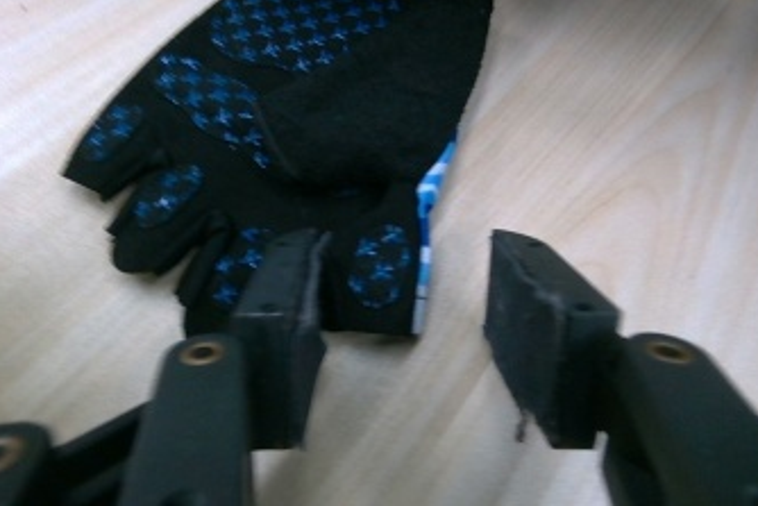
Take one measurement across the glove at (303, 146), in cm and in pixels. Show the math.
Physical span ~ 7.9 cm
Endpoints: (113, 101), (422, 174)
Span in the image = sqrt((422 - 113)**2 + (174 - 101)**2) = 318 px
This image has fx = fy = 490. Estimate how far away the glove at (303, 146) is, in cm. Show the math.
Distance from the camera = focal length * physical span / span in the image = 490 * 7.9 / 318 = 12.2 cm
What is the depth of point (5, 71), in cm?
13.6
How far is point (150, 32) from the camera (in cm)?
14.6
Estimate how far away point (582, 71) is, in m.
0.15
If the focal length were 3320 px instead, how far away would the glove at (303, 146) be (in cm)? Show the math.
Distance from the camera = focal length * physical span / span in the image = 3320 * 7.9 / 318 = 82.5 cm
